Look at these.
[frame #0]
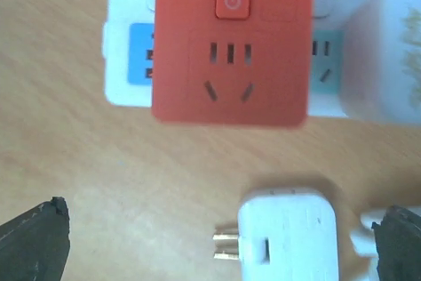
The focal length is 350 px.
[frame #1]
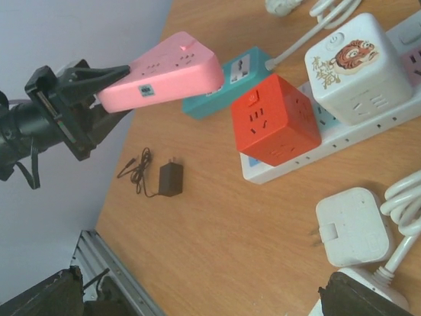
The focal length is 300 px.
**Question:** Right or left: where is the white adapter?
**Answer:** right

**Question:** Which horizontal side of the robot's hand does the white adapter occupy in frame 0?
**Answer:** right

